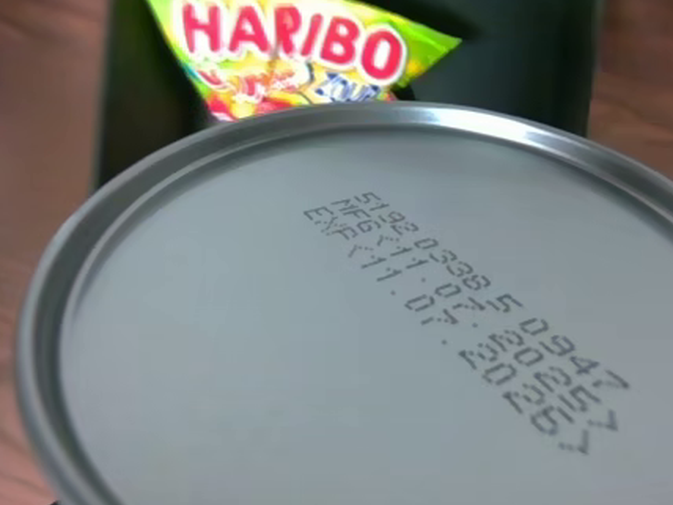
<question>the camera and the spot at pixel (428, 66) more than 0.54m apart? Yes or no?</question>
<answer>no</answer>
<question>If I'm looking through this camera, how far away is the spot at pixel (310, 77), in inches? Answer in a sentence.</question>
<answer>From the viewpoint of this photo, the spot at pixel (310, 77) is 9.2in away.</answer>
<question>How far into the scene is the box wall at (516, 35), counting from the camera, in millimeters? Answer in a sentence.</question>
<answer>The z-distance from the camera to the box wall at (516, 35) is 252mm.</answer>
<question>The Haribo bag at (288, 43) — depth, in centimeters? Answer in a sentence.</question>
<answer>Relative to the camera, the Haribo bag at (288, 43) sits at a depth of 23.0cm.</answer>
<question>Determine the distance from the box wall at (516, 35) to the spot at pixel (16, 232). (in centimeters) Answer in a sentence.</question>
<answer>Between the box wall at (516, 35) and the spot at pixel (16, 232), the distance is 30.5cm.</answer>
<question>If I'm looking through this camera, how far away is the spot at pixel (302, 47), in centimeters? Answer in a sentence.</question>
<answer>From the viewpoint of this photo, the spot at pixel (302, 47) is 23.1cm away.</answer>
